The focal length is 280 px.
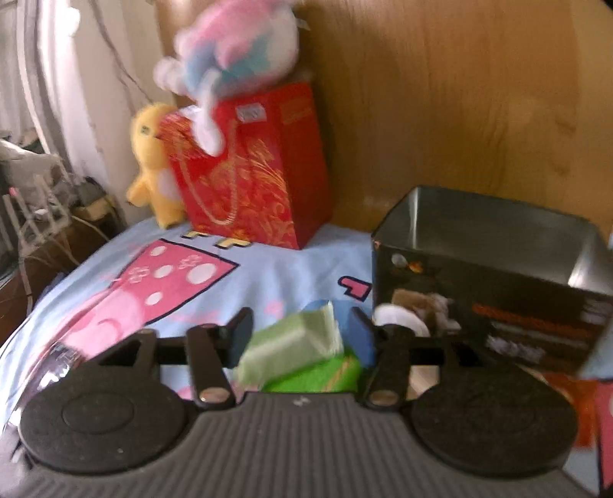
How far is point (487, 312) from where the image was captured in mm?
156

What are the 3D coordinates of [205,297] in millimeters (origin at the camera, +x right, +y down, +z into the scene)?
(-101, 56, 298)

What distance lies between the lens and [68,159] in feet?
2.285

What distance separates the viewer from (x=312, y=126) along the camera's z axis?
331 millimetres

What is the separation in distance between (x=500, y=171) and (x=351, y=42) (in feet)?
0.737

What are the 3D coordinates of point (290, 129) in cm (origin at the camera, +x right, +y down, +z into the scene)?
(-0.8, -12.7, 29.4)

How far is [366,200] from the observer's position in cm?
37.8

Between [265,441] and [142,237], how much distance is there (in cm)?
49.8

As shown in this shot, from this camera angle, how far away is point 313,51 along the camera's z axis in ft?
0.983

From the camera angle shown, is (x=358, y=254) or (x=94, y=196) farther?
(x=94, y=196)

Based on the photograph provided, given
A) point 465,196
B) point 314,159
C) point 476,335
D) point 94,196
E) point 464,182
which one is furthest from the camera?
point 94,196

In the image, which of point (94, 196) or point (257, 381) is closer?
point (257, 381)

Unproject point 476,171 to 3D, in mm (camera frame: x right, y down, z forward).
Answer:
(204, -86, 274)

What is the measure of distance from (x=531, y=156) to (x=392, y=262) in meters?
0.220

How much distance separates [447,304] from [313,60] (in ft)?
1.038

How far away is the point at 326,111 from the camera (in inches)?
13.43

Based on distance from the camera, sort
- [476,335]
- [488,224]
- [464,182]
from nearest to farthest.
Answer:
[476,335] < [488,224] < [464,182]

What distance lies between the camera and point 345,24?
0.256 m

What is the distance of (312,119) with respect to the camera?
0.330 m

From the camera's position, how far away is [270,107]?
0.263 meters

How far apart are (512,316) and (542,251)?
69 millimetres

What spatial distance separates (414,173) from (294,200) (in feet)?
0.496

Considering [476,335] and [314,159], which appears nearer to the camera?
[476,335]
